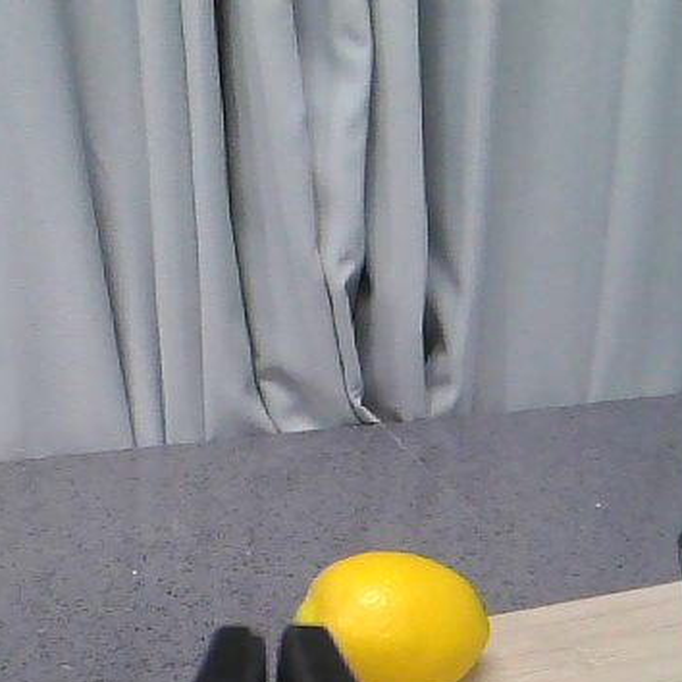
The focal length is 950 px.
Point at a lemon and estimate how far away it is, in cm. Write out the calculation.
Pixel: (407, 617)
Edges: (341, 560), (459, 679)
Span in pixels = sqrt((459 - 341)**2 + (679 - 560)**2) = 168 px
Physical span ~ 7.1 cm
Distance from the camera = focal length * physical span / span in pixels = 950 * 7.1 / 168 = 40.1 cm
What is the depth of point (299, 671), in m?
0.100
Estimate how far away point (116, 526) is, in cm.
63.0
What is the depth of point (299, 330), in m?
0.749
